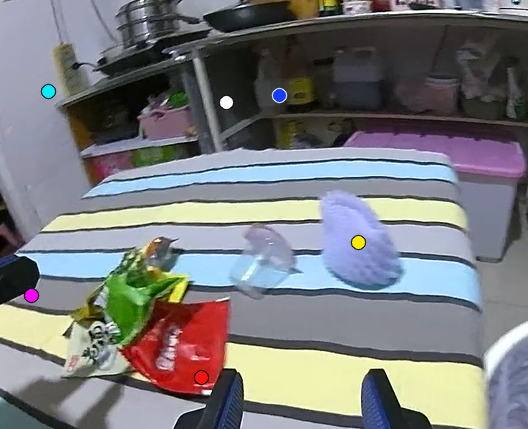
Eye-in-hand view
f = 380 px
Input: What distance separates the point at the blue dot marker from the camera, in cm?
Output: Approximately 133.8cm.
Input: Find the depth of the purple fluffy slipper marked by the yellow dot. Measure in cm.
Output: 25.0cm or so.
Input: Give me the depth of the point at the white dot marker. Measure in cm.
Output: Looks like 124.8cm.
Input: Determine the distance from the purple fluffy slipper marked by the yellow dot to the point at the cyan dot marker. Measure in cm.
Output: My estimate is 156.0cm.
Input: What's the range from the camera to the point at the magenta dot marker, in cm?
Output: Somewhere near 37.3cm.
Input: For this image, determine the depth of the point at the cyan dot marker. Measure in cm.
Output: The point at the cyan dot marker sits about 134.2cm away.
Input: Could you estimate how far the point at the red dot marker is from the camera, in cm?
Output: The point at the red dot marker sits about 21.8cm away.
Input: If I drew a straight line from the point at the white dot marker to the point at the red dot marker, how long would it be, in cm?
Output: Approximately 114.1cm.
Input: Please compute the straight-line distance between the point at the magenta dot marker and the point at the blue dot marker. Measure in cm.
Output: Roughly 113.9cm in a straight line.
